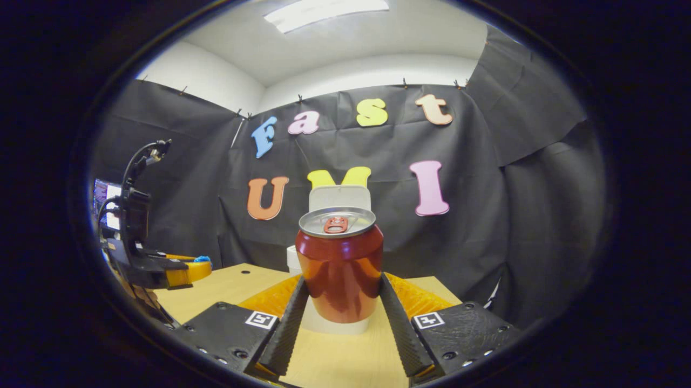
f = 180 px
1. Quick sanity check: the spot at pixel <221, 200> more than 2000 mm out from the camera?
no
2. Estimate how far the spot at pixel <293, 116> lies from the spot at pixel <429, 130> in the physical scene. Use mm. Digits only.
928
3. From where the camera sits, does the spot at pixel <293, 116> lie nearer than the spot at pixel <429, 130>?
no
4. I'm trying to figure out if the spot at pixel <433, 163> or the spot at pixel <329, 265> is closer to the camera. Which?
spot at pixel <329, 265>
5. I'd like the distance from the camera to the spot at pixel <294, 315>. Use mm. Digits only.
78
6. I want to know how far the spot at pixel <363, 172> is from the camera. Use mm. Digits only.
873
